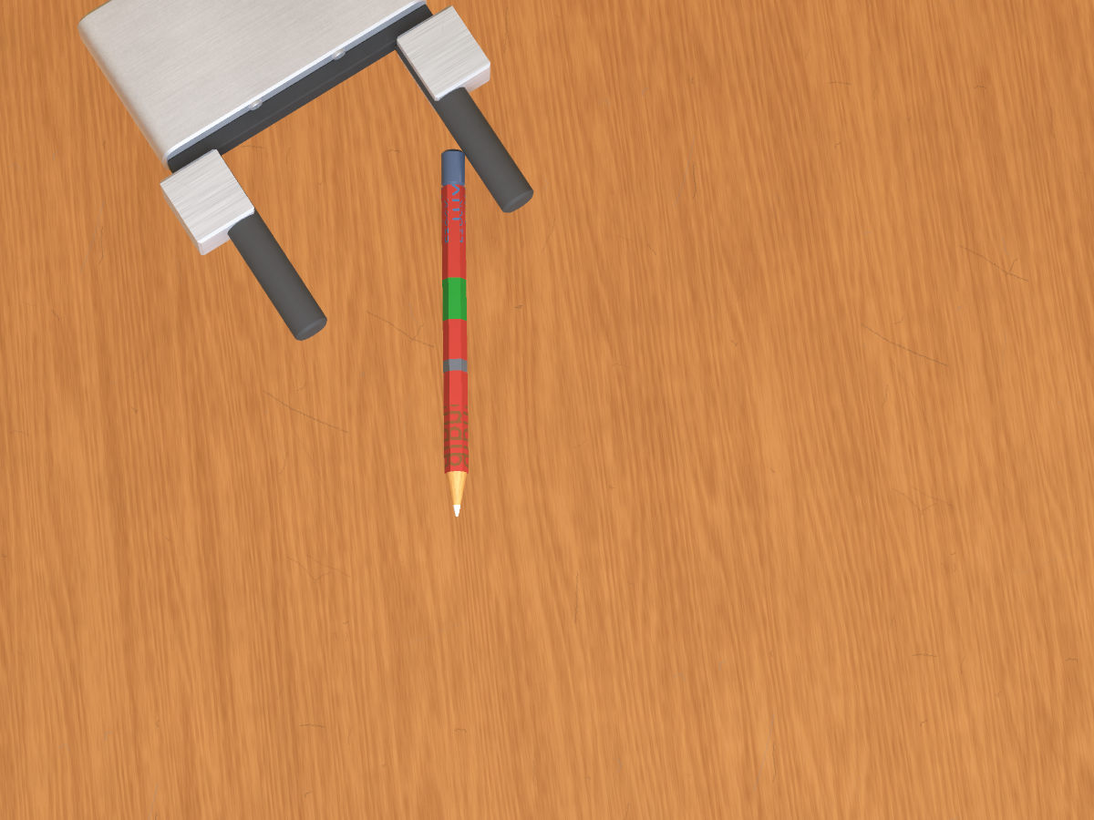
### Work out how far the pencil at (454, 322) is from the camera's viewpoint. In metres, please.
1.33 metres

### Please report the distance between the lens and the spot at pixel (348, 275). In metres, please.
2.38 metres

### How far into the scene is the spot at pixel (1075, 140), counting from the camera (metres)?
2.40 metres

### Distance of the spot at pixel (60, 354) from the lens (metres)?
2.36 metres

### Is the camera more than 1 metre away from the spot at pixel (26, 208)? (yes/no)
Yes

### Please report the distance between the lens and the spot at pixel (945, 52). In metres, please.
2.42 metres

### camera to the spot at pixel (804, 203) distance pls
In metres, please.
2.39 metres

